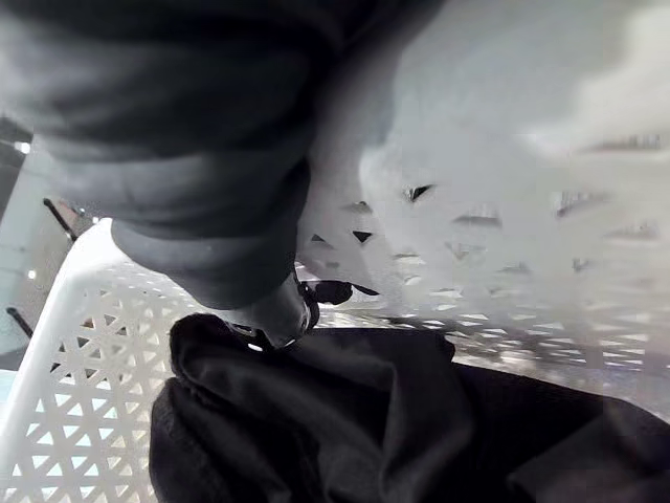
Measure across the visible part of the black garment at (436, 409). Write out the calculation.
Physical size ≈ 20.2 cm
Endpoints: (154, 409), (637, 409)
Size in pixels = 637 - 154 = 483 px
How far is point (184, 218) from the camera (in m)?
0.05
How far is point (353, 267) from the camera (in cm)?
9.9
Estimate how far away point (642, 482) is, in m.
0.11
